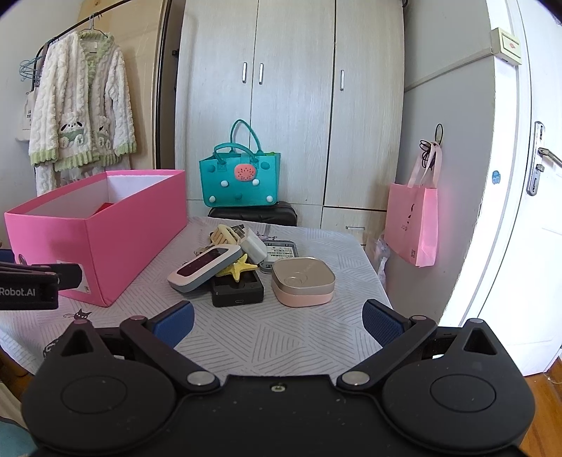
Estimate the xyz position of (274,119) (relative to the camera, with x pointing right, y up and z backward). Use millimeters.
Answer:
(-12, 540, -1048)

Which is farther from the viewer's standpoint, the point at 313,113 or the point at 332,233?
the point at 313,113

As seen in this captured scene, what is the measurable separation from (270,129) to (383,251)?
756 millimetres

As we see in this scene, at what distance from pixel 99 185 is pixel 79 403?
0.55 meters

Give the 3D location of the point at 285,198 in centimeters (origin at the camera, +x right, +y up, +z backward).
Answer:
(3.8, 21.0, -119.6)

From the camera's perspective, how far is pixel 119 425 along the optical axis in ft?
0.12

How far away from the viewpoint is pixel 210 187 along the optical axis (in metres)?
0.98

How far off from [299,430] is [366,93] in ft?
4.09

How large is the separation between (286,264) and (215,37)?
1.14 m

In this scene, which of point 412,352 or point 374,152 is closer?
point 412,352

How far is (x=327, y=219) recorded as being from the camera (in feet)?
4.07

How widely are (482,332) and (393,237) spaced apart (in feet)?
3.20

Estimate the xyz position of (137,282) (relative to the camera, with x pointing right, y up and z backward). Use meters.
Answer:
(-0.189, -0.052, -0.315)

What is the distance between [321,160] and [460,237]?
2.284 ft

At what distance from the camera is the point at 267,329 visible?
0.26 metres

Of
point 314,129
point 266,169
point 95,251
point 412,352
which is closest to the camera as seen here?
point 412,352

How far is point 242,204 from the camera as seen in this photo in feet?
3.36

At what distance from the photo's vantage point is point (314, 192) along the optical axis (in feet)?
3.89

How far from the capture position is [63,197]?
1.125ft

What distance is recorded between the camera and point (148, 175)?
1.529ft

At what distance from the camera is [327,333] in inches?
10.21

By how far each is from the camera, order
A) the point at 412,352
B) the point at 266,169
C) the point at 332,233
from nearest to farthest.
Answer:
the point at 412,352 → the point at 332,233 → the point at 266,169

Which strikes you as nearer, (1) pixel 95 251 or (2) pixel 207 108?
(1) pixel 95 251
